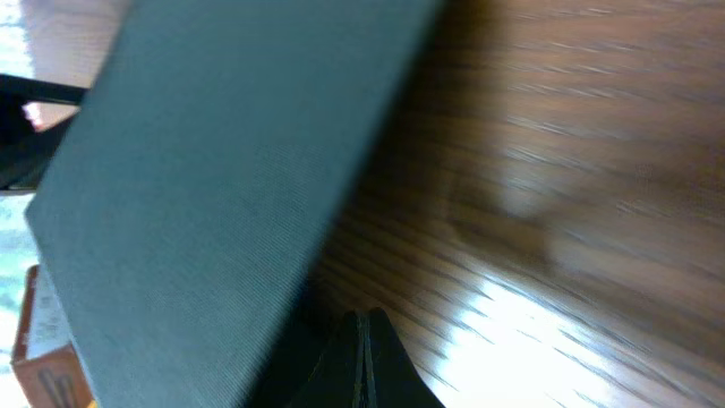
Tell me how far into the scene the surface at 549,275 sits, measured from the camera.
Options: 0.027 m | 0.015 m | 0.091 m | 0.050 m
0.091 m
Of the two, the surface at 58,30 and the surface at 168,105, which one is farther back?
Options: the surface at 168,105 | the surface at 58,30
the surface at 58,30
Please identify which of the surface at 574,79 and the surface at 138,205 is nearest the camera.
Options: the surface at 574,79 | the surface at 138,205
the surface at 574,79
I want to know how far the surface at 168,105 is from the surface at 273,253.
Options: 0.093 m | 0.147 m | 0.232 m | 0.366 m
0.093 m
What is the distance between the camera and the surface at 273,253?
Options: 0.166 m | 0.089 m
0.089 m
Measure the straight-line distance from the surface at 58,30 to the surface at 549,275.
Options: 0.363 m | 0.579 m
0.579 m
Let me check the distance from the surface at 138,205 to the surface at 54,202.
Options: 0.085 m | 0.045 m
0.085 m
